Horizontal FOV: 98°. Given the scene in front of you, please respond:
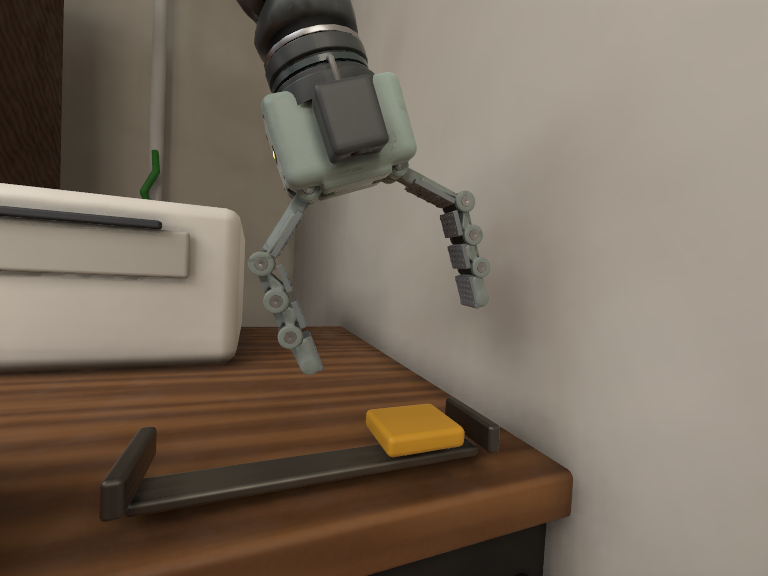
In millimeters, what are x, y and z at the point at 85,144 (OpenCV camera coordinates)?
(-1407, -676, 1577)

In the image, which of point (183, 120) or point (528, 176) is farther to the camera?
point (183, 120)

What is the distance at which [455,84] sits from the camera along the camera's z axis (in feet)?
1.346

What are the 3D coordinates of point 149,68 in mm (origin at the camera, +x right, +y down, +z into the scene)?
(-1159, -1085, 1653)

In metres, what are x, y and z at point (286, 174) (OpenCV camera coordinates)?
(-0.055, -0.064, 0.189)

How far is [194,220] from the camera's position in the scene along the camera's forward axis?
0.440 meters

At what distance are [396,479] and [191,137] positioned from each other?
202.8 centimetres

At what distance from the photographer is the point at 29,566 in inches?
5.80

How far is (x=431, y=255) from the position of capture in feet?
1.476

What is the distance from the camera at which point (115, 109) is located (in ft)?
5.288

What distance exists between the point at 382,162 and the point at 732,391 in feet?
0.716

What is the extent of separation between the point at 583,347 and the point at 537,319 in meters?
0.045

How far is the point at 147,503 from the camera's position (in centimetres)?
17.5

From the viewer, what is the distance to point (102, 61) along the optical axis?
1585 mm

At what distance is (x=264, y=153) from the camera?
186.5 cm

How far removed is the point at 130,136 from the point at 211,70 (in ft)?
1.750

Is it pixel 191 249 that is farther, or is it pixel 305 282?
pixel 305 282

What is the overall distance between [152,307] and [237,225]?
15.0 cm

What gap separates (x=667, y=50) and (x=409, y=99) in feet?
1.291

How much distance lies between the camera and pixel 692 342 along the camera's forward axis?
181mm

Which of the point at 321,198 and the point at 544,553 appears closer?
the point at 321,198

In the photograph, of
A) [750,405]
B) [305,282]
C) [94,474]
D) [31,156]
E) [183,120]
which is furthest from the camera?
[183,120]

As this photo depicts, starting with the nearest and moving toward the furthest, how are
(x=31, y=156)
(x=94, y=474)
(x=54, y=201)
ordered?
(x=94, y=474), (x=54, y=201), (x=31, y=156)
